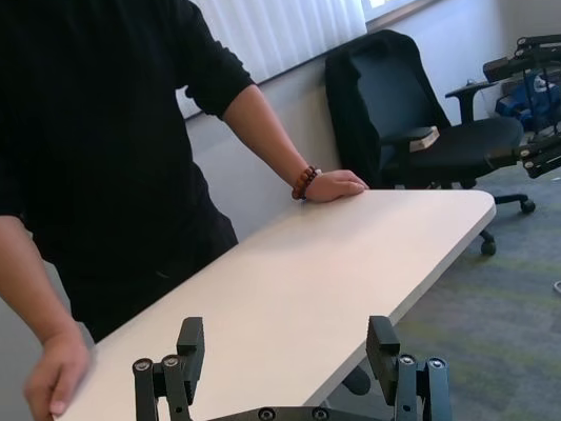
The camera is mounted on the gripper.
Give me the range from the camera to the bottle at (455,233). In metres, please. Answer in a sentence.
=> I can't answer that: there isn't a bottle in the photo.
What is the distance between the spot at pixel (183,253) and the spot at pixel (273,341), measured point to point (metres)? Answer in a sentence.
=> The distance from the spot at pixel (183,253) to the spot at pixel (273,341) is 0.426 m.
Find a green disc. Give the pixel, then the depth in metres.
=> I can't answer that: there isn't a green disc in the photo.
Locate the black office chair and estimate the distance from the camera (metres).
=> (402,115), 1.999 m
